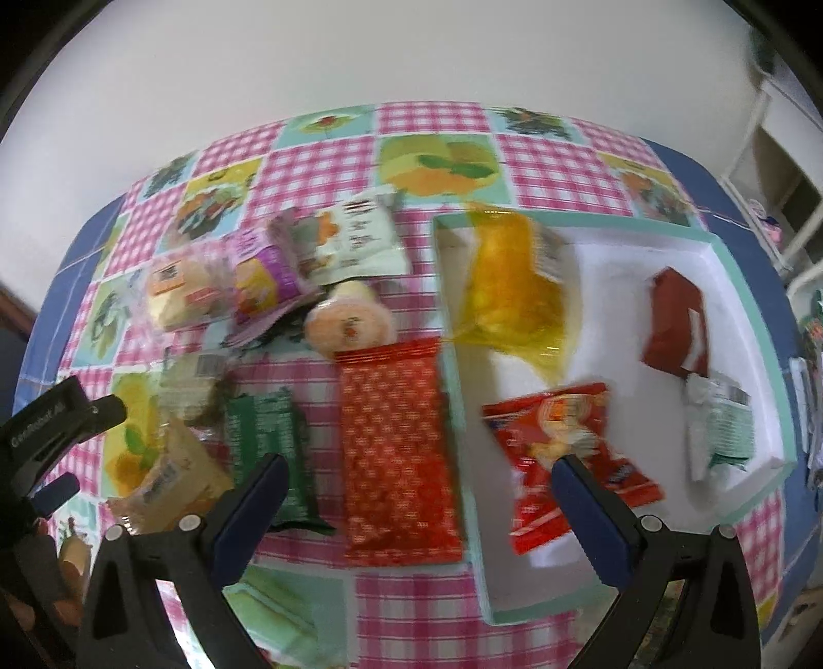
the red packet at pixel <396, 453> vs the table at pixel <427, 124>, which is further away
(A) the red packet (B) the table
(B)
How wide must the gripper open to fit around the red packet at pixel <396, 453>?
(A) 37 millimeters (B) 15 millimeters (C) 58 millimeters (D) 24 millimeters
(C)
